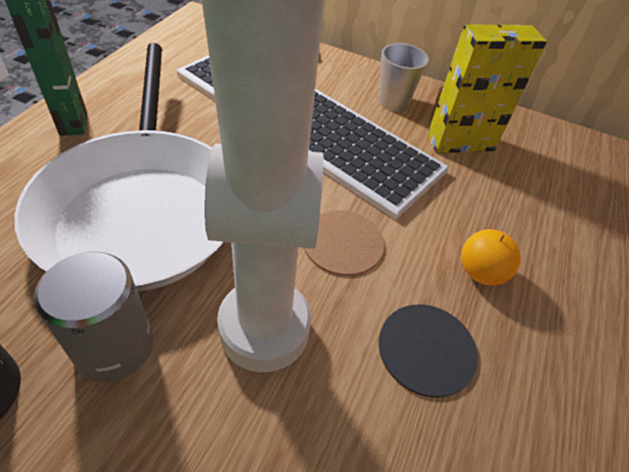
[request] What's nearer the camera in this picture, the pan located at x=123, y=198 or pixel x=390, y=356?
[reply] pixel x=390, y=356
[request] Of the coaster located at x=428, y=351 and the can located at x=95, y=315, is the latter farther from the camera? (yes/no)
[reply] no
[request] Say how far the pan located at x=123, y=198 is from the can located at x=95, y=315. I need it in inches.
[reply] about 10.0 inches
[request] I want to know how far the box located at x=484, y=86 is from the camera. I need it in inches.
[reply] about 24.9 inches
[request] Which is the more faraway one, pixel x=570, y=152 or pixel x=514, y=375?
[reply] pixel x=570, y=152
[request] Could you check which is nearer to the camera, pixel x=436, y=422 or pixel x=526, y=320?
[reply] pixel x=436, y=422
